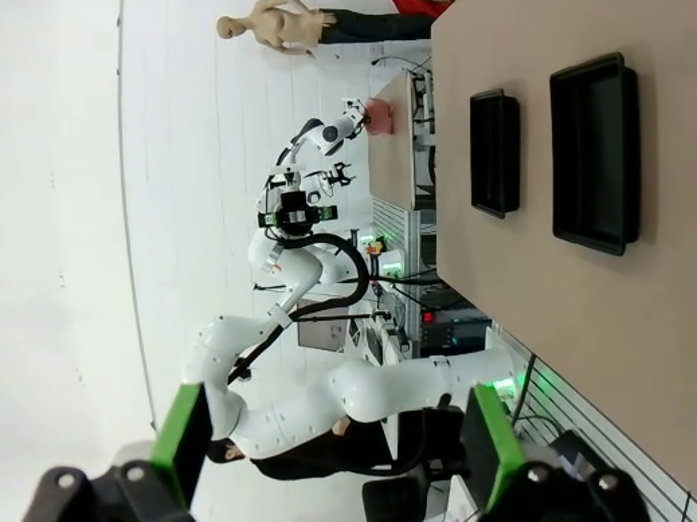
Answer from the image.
Q1. Depth-wise, which is further back, the surface at [531, 75] or the surface at [328, 502]?
A1. The surface at [328, 502]

Q2. Camera-wise, the surface at [259, 338] or the surface at [433, 514], which is closer?
A2. The surface at [259, 338]

Q3. The surface at [0, 28] is how far from the camera? Write numbers in words.
A3. Two hundred ninety-four centimetres

Q4. What's the z-distance of the surface at [578, 201] from the camera? Write numbers in words.
A4. Fifty-one centimetres

Q5. I want to know how far the surface at [544, 164] is from the camera. Write numbers in words.
A5. Fifty-nine centimetres

Q6. Please compute the straight-line distance between the surface at [259, 338] and the surface at [578, 201]. Write numbers in words.
A6. Seventy-six centimetres

